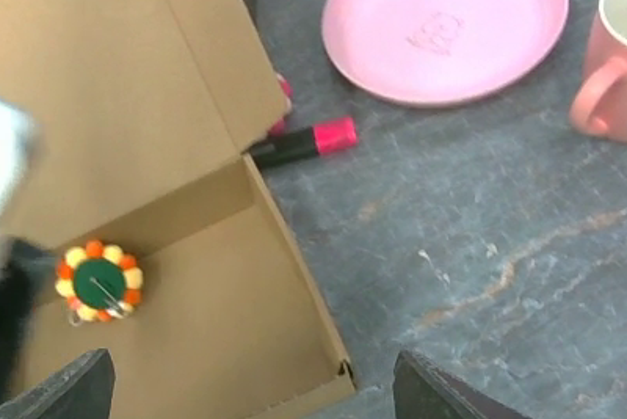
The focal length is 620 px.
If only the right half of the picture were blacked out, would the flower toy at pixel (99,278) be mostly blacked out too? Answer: no
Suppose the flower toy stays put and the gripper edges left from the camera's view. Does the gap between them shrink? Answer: yes
